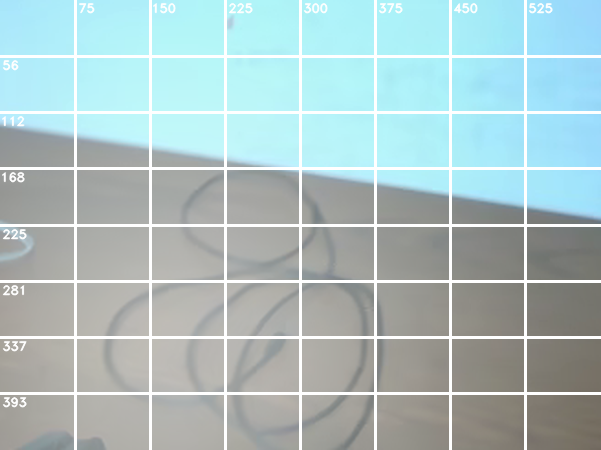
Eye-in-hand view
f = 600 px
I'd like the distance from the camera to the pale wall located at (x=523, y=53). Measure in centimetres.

61.3 cm from the camera.

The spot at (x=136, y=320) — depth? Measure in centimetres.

I'd estimate 52.4 cm.

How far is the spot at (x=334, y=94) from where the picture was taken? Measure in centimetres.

It's roughly 68.3 cm from the lens.

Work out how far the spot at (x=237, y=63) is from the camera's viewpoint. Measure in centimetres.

I'd say 68.8 cm.

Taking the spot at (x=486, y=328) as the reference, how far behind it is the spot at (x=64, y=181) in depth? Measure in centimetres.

I'd say 16.6 cm.

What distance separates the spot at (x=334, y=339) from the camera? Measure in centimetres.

Roughly 51.4 cm.

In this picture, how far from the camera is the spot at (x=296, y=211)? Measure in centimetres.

I'd say 67.4 cm.

